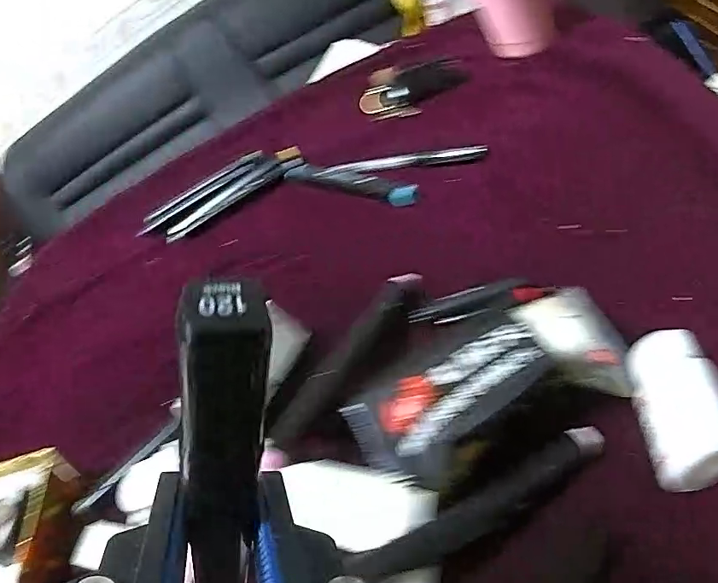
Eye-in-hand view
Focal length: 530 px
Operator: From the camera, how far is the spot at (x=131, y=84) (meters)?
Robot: Depth: 1.361 meters.
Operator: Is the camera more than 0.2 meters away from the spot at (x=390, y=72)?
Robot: yes
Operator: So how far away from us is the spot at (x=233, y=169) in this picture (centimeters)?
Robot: That's 56.2 centimeters.
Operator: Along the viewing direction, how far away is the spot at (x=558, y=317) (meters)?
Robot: It's about 0.225 meters away.
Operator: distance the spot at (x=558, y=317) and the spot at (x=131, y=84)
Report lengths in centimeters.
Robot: Looks like 148.9 centimeters.
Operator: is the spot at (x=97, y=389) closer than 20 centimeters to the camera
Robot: no
